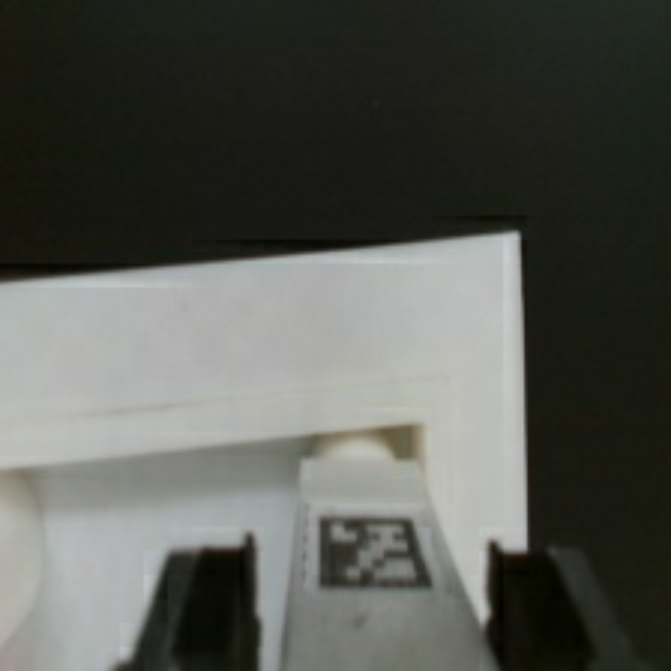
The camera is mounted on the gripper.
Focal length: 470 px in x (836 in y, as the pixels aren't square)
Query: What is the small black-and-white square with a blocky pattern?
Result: a printed fiducial marker
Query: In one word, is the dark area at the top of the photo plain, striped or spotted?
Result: Plain
Query: Compare the depth of the point at 573,271 and the spot seen at 372,570; which is closer to the camera?
Result: spot seen at 372,570
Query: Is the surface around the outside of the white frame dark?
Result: Yes, the surface outside the white frame is very dark.
